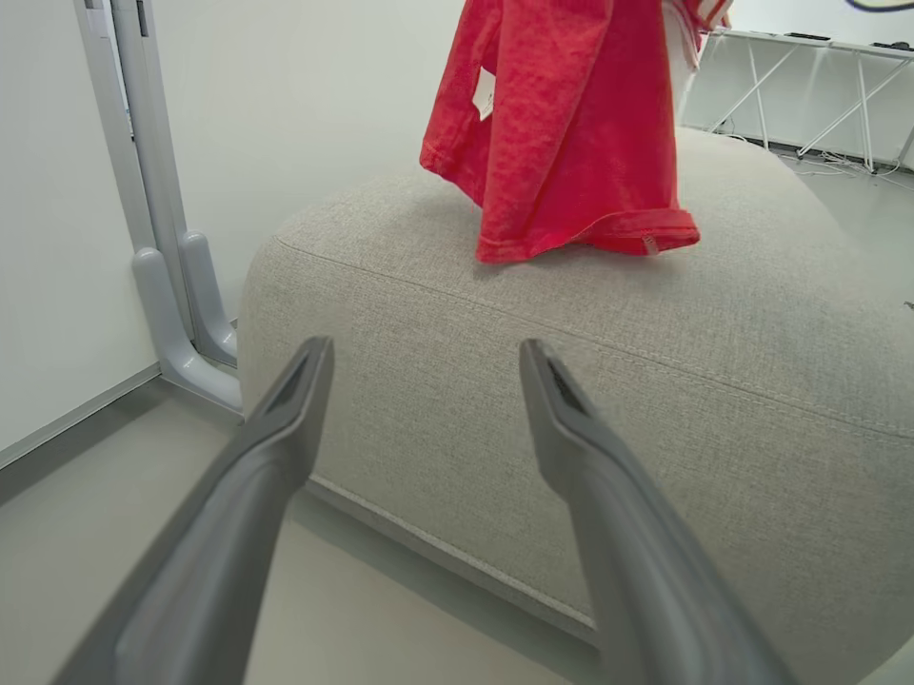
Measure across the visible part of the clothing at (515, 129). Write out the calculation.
Physical size: about 15.8 cm
Edges: (426, 134), (672, 121)
Size in pixels = sqrt((672 - 426)^2 + (134 - 121)^2) = 246 px
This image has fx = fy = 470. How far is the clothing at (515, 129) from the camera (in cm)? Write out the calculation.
Depth = focal length * physical size / size in pixels = 470 * 15.8 / 246 = 30.2 cm
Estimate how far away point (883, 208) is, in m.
2.33
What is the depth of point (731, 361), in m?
0.27
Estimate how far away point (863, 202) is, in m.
2.39
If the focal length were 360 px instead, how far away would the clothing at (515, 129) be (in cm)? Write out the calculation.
Depth = focal length * physical size / size in pixels = 360 * 15.8 / 246 = 23.1 cm
